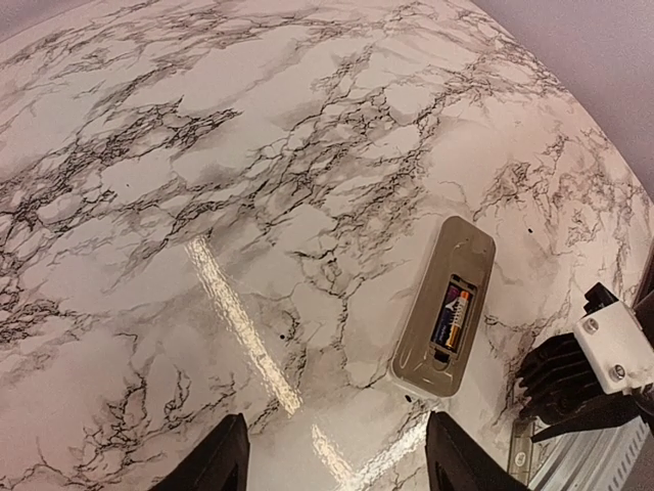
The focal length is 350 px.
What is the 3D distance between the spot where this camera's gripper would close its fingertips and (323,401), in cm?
11.0

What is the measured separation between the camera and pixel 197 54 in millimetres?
287

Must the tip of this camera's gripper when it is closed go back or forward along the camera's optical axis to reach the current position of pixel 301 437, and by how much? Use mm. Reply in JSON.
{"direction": "forward", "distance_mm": 92}

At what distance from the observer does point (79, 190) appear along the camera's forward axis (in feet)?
0.68

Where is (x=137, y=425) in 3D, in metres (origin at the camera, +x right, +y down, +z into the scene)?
(-0.115, 0.101, 0.163)

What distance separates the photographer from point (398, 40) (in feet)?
1.22

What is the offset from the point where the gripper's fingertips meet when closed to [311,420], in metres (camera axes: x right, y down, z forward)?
(-0.014, 0.047, 0.097)

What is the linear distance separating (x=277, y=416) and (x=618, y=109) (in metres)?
0.68

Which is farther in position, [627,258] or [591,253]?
[627,258]

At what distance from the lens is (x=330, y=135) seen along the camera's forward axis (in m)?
0.28

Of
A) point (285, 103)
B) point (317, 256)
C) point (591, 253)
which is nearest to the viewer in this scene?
point (317, 256)

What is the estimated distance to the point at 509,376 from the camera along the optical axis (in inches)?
9.08

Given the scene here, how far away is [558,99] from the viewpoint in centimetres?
43.7

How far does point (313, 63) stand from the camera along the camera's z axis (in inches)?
12.34

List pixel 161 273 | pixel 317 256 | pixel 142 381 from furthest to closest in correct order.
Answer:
1. pixel 317 256
2. pixel 161 273
3. pixel 142 381

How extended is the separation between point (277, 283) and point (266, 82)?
0.628ft

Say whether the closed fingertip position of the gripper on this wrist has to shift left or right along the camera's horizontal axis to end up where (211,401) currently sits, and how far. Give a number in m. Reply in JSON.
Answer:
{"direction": "left", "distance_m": 0.073}

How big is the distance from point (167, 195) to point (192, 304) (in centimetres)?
8.2

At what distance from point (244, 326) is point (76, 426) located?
129 mm

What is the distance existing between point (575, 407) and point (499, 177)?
0.26 m

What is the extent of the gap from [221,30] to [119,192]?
0.729 feet

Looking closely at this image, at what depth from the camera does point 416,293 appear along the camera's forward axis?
9.45 inches

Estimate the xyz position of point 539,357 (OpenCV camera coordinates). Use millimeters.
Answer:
(85, 43, 121)

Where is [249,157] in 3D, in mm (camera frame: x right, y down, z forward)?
(-64, -73, 252)

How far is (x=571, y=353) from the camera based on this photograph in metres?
0.11

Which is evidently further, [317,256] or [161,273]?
[317,256]

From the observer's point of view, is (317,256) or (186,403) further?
(317,256)
